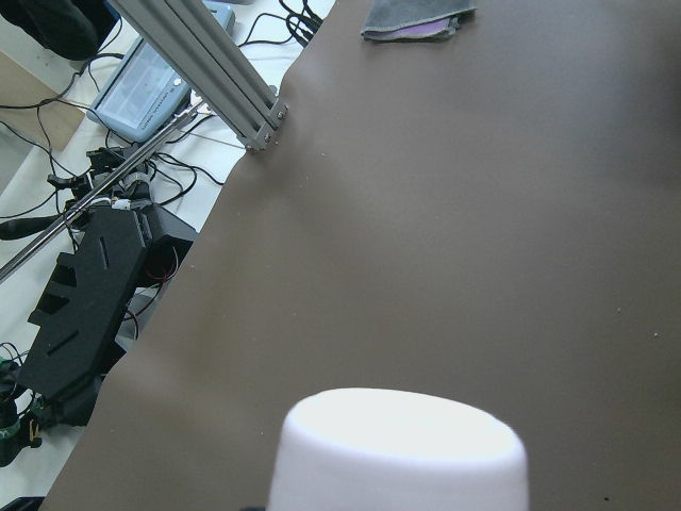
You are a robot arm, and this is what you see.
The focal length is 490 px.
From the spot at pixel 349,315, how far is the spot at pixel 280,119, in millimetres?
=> 280 mm
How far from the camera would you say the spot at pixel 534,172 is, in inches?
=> 18.0 in
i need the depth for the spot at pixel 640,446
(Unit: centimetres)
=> 34.7 cm
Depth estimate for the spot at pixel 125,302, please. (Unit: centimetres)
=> 59.9 cm
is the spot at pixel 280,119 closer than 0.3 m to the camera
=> nope
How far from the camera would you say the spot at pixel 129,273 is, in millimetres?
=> 600 mm
